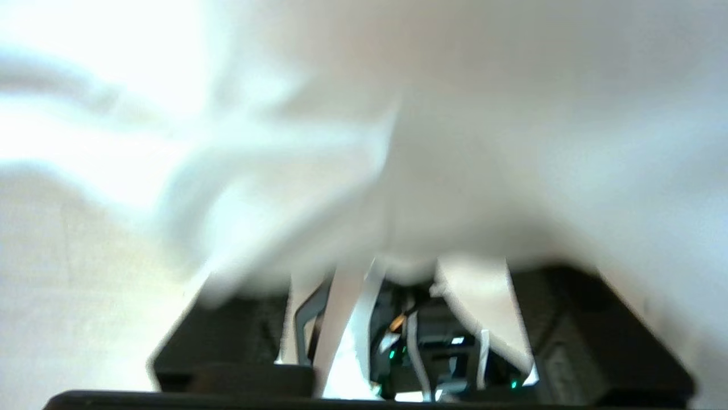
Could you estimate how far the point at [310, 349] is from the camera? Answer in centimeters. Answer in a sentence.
The camera is separated from the point at [310, 349] by 70.5 cm.

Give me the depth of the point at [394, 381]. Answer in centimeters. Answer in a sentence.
From the lens, the point at [394, 381] is about 76.1 cm away.

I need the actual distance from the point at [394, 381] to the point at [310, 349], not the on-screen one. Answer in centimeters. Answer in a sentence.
The 3D distance between the point at [394, 381] and the point at [310, 349] comes to 19.5 cm.

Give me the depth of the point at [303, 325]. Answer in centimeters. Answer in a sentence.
The distance from the camera to the point at [303, 325] is 68.2 cm.

